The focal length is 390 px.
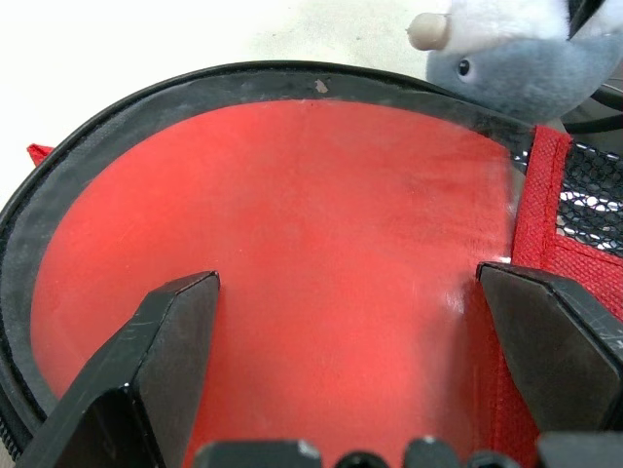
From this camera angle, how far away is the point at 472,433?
9.1cm

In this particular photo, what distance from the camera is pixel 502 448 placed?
86 mm

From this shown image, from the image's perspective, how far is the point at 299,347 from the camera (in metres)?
0.101

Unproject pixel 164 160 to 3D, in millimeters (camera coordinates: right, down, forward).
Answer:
(-51, -26, 134)

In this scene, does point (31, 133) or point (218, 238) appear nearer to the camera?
point (218, 238)

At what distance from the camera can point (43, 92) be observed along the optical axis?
0.592 feet

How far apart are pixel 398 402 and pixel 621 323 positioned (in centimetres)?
5.0

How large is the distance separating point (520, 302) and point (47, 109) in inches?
7.96

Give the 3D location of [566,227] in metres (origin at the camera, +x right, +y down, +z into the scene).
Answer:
(0.076, -0.002, 0.114)

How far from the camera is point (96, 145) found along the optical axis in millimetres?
133

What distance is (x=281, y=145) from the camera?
0.137 metres

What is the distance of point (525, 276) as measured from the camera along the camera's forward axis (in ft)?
0.279

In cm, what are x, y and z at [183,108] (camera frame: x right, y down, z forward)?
(-4.8, -4.8, 14.5)

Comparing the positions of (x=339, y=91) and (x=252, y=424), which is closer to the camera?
(x=252, y=424)

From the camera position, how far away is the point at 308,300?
10.7 cm

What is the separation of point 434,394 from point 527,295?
3.4 centimetres

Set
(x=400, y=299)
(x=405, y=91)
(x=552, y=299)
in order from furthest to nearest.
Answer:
1. (x=405, y=91)
2. (x=400, y=299)
3. (x=552, y=299)

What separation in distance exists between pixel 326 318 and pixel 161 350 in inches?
1.89

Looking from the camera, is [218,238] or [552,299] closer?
[552,299]

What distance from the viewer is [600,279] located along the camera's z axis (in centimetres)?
10.3

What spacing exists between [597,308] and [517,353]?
22 mm

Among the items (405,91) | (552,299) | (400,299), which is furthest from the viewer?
(405,91)

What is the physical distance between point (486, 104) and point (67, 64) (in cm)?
20.0
